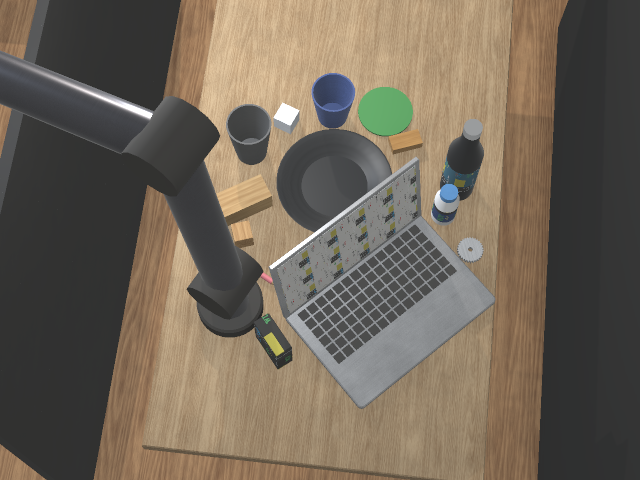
Estimate the camera's range to the block located at 405,141. -> 2.07 meters
Depth of the point at 52,315 from the viewer? -> 2.15 meters
The point at 499,430 closer than the point at 483,49? -> no
Is the point at 179,222 nearer the camera than the box located at 273,341, or is it the reverse? -> the point at 179,222
Estimate the camera's range to the point at 164,244. -> 2.88 meters
Guess how far the bottle located at 445,205 is from the lens. -> 1.96 meters
So how far away from us is the point at 90,11 in this picture? -> 2.19 meters
Give me the depth of the point at 189,95. -> 3.03 meters
